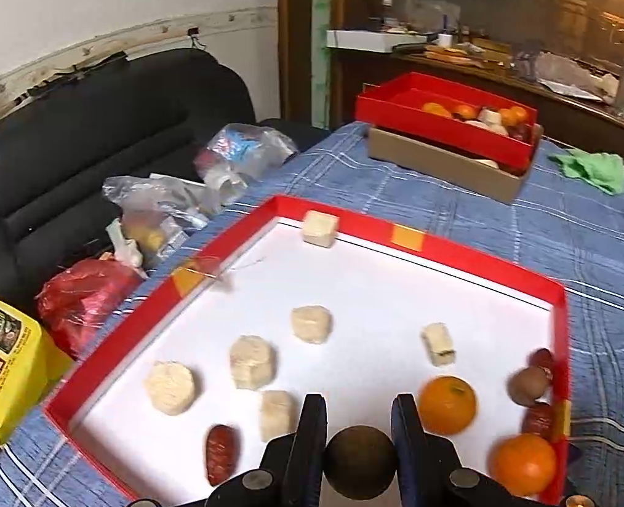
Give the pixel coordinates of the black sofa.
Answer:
[40,145]

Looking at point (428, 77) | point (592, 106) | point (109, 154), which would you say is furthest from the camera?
point (109, 154)

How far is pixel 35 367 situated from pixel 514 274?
2.188ft

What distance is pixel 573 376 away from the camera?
0.210 m

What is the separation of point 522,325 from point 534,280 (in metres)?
0.040

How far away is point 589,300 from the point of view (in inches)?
10.69

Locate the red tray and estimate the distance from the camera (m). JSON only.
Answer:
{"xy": [478, 256], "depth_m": 0.280}

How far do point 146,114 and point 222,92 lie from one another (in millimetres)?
276

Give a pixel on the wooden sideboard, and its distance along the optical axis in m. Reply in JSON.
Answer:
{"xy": [564, 108], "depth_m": 0.698}

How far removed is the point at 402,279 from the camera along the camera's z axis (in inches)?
11.30

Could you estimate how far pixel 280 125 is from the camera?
49.11 inches

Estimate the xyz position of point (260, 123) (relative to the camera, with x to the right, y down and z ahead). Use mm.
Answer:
(-191, -470, 1300)

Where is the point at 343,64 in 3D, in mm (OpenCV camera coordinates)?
(85, -617, 1121)

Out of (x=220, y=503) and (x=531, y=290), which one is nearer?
(x=220, y=503)

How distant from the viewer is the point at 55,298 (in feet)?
1.939

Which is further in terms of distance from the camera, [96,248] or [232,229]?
[96,248]

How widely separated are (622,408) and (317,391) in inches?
8.39

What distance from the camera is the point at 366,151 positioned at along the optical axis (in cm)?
51.0

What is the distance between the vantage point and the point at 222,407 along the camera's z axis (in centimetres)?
19.7

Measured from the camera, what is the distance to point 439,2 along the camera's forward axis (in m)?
0.969
